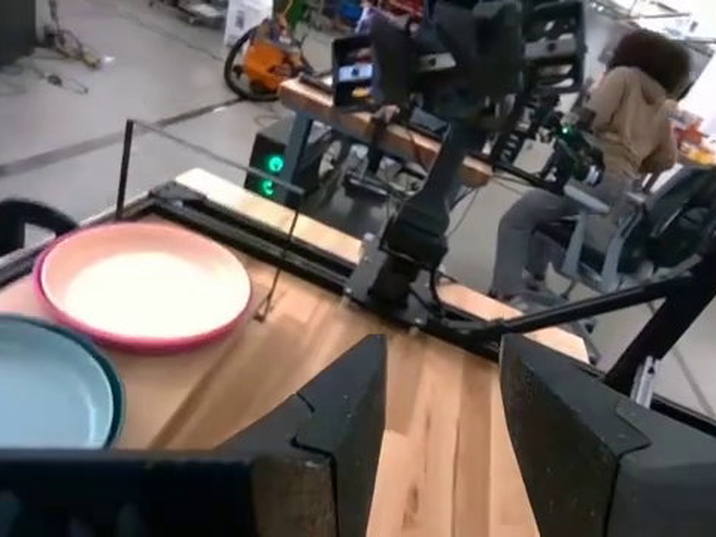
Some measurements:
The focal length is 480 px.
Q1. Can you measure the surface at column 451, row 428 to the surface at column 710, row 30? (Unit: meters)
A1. 5.028 m

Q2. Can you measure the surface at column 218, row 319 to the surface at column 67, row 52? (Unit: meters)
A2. 4.054 m

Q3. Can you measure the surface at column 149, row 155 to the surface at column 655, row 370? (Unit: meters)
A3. 2.737 m

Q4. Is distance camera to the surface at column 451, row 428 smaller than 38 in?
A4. Yes

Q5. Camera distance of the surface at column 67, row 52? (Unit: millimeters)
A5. 3671 mm

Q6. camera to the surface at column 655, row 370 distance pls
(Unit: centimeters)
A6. 64.0 cm

